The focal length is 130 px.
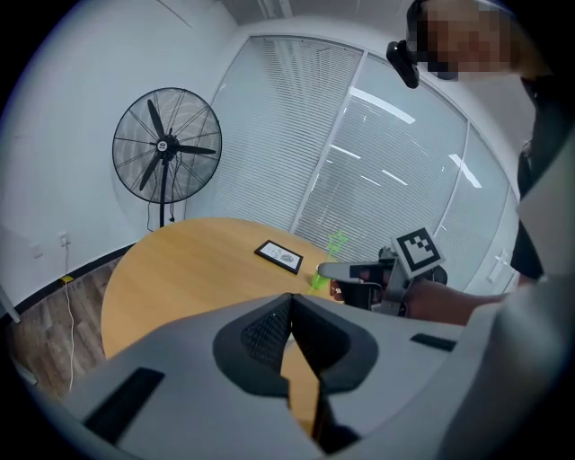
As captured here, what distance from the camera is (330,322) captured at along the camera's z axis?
6.2 cm

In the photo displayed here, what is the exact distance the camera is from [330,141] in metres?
0.813

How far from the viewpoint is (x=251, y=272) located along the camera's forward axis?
452mm

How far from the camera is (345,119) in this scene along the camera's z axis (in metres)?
0.750

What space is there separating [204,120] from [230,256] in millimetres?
899

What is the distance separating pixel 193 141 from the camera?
710 mm

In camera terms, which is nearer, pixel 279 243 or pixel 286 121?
pixel 279 243

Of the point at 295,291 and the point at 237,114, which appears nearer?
the point at 295,291

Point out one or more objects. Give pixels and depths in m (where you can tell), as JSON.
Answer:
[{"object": "fan", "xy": [167, 150]}, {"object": "star", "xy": [338, 240], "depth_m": 0.985}]

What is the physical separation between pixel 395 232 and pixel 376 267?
3.242 feet

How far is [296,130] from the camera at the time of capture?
834 millimetres

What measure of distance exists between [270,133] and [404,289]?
3.629 feet

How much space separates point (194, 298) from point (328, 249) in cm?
92.5

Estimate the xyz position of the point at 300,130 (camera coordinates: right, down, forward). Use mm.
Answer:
(78, -689, 830)

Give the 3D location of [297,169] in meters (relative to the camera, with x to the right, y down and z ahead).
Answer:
(0.060, -0.420, 0.911)

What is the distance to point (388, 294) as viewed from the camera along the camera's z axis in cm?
14.7

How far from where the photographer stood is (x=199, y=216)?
1175 mm

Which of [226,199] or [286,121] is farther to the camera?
[226,199]
